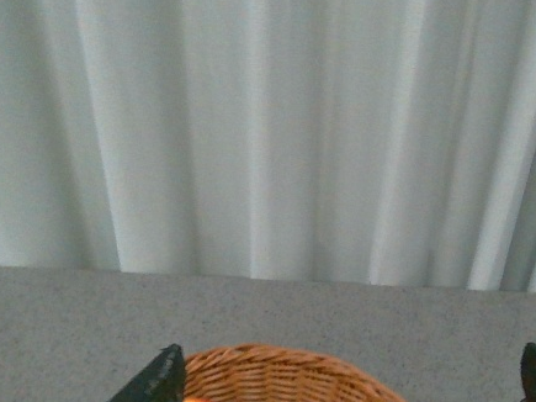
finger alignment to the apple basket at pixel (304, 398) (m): 0.005 to the left; 0.213 down
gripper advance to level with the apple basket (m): 0.187
